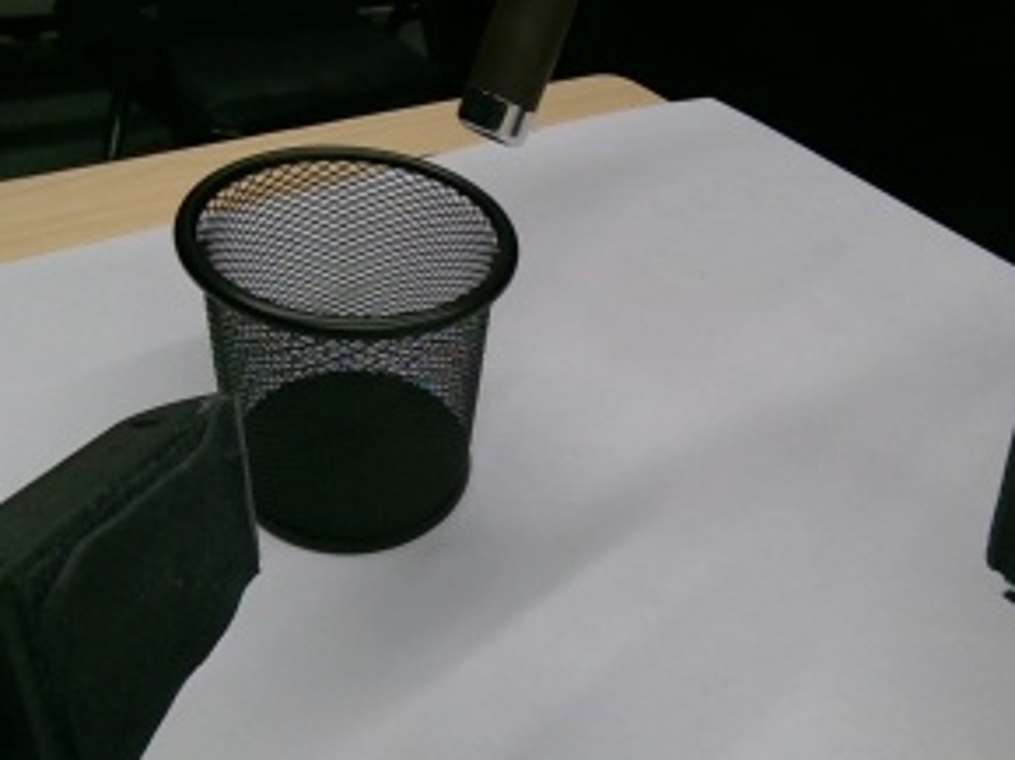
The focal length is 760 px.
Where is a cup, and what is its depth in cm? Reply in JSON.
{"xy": [344, 246], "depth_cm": 24.3}
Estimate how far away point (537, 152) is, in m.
0.469
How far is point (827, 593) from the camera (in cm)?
27.7
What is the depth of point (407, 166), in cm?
23.7
